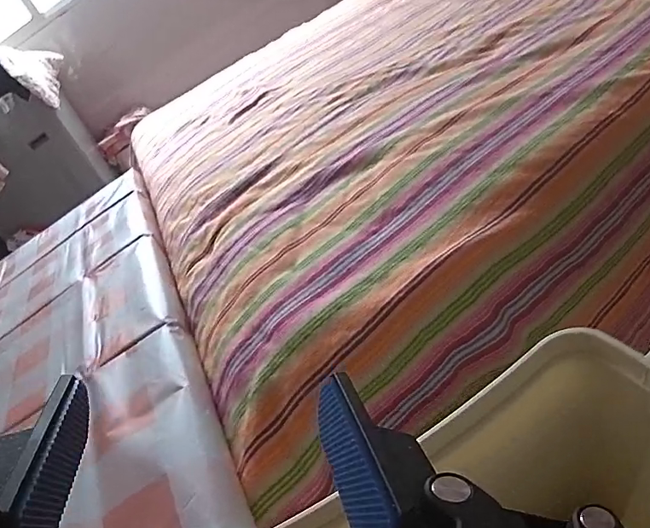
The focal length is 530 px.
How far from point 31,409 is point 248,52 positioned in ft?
8.46

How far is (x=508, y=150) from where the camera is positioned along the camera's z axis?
404 mm

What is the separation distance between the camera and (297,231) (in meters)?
0.46

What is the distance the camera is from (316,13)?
2.72 metres

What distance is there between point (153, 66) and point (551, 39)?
2.40 m

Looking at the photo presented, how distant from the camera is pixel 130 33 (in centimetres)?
240.0

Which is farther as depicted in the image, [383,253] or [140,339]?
[140,339]

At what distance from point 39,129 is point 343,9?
1.34 meters

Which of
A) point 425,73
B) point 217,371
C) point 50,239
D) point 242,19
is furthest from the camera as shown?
point 242,19

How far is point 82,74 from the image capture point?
236.8cm

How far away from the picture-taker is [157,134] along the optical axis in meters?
1.22

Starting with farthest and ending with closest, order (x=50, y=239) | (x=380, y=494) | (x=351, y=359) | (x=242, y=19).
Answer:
(x=242, y=19)
(x=50, y=239)
(x=351, y=359)
(x=380, y=494)

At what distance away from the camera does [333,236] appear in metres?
0.43

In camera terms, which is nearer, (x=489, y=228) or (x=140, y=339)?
(x=489, y=228)

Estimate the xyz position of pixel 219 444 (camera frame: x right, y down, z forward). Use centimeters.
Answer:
(-6.1, 11.2, 30.6)

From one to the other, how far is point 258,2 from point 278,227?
99.80 inches

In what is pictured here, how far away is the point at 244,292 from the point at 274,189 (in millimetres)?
162

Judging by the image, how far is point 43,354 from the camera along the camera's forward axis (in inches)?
20.58

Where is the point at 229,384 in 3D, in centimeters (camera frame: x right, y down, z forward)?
(-6.5, 8.5, 35.8)

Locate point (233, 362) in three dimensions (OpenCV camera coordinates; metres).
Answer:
(-0.065, 0.072, 0.374)

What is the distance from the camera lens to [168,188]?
2.645 feet

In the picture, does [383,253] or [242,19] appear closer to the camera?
[383,253]

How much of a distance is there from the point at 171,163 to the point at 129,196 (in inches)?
3.98
